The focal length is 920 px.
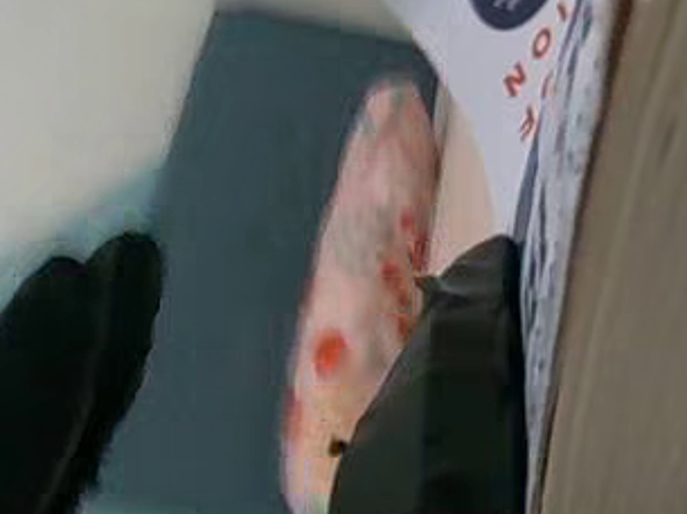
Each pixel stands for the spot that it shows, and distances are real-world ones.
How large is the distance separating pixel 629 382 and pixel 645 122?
0.016 m

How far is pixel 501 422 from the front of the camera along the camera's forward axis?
7.0 centimetres

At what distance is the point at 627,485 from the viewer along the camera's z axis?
0.058 meters

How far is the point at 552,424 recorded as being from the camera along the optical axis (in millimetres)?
59

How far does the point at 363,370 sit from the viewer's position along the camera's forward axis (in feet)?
2.647

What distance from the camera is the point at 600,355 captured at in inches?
2.22

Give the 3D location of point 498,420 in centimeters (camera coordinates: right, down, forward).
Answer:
(1.2, 1.2, 7.0)

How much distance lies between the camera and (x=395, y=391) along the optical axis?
0.260 feet

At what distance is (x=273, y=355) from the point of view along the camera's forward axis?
35.93 inches

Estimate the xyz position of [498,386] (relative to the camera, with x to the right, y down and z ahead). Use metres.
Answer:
(0.012, 0.010, 0.072)

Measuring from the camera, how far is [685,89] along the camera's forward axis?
0.049 metres

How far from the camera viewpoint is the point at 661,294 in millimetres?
54

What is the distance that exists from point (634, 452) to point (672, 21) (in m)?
0.027

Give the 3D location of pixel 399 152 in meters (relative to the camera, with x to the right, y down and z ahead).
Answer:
(0.052, -0.096, 0.835)
